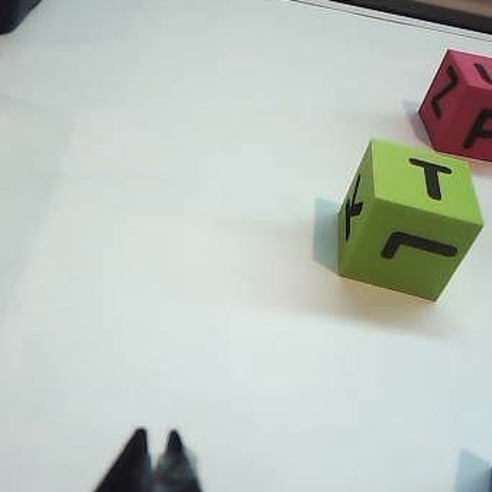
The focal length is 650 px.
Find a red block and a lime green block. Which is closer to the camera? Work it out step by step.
Red block: at (482, 103), depth ≈ 41.2 cm
Lime green block: at (411, 220), depth ≈ 29.2 cm
Compare the depths: 29.2 < 41.2
Closer to the camera: lime green block
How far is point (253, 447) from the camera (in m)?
0.24
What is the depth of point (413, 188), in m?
0.30
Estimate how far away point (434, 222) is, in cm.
29.1
